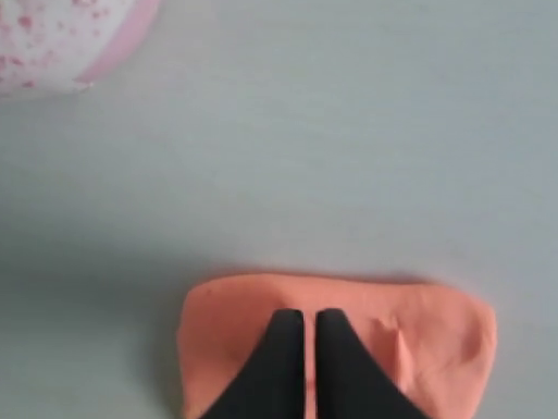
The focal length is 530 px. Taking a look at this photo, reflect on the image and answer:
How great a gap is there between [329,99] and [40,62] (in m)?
0.06

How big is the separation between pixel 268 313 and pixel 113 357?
0.05 meters

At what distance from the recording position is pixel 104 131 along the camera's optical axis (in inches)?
5.31

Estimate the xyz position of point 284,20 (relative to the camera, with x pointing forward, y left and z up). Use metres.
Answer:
(0.126, -0.001, 0.045)

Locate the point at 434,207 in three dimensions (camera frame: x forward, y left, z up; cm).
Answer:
(13.4, -3.9, 0.1)

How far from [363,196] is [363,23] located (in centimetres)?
4.2

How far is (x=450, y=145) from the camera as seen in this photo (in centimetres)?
13.0

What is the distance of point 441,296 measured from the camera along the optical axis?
13.3 cm

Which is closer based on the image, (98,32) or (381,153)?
(98,32)

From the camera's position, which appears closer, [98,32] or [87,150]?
[98,32]

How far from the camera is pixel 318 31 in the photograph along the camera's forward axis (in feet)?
0.41

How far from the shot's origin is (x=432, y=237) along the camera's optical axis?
5.33 inches

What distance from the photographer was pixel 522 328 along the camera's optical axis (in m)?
0.14

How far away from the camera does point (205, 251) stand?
0.460ft

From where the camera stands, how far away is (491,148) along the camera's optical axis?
12.9 centimetres

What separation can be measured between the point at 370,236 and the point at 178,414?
2.85 inches

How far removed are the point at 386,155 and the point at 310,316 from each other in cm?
4.6

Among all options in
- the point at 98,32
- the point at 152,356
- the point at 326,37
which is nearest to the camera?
the point at 98,32

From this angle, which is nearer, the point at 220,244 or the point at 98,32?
the point at 98,32

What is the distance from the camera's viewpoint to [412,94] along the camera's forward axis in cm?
12.8

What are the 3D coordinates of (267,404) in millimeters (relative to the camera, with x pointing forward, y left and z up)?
(79, 2, -28)

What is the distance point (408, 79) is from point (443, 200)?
0.102 ft

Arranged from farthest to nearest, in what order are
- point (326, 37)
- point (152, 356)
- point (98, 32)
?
point (152, 356), point (326, 37), point (98, 32)
